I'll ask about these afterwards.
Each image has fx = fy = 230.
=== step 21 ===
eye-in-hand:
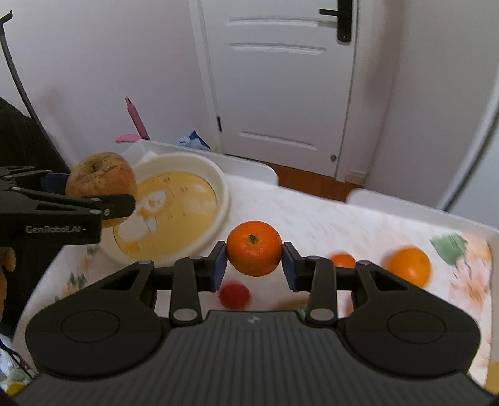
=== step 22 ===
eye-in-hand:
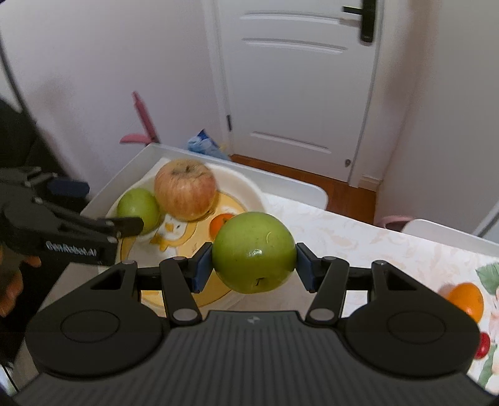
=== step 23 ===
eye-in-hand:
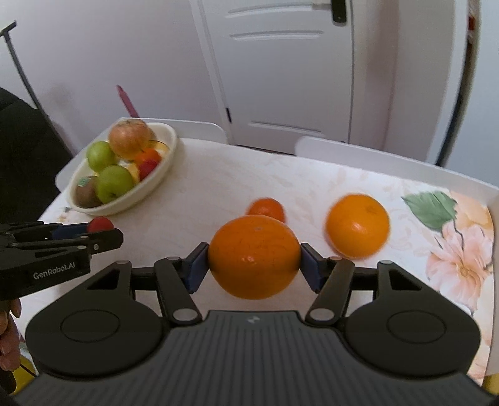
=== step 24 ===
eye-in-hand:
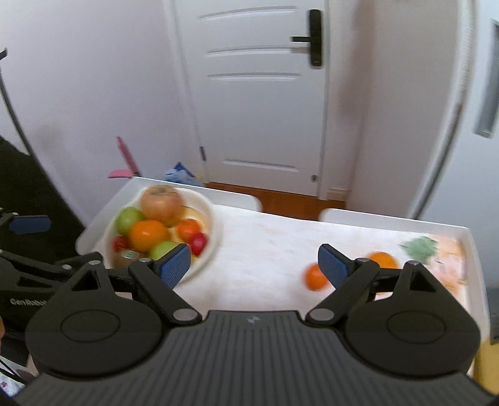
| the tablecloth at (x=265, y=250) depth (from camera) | 34 centimeters |
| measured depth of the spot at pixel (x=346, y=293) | 7 centimeters |
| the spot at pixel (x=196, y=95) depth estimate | 123 centimeters |
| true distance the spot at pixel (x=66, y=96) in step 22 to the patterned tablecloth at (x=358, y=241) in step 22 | 80 centimeters |
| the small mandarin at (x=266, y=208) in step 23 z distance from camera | 21 centimeters |
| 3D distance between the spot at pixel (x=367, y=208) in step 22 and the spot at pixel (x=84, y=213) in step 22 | 129 centimeters |
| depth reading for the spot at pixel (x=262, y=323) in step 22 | 5 centimeters |
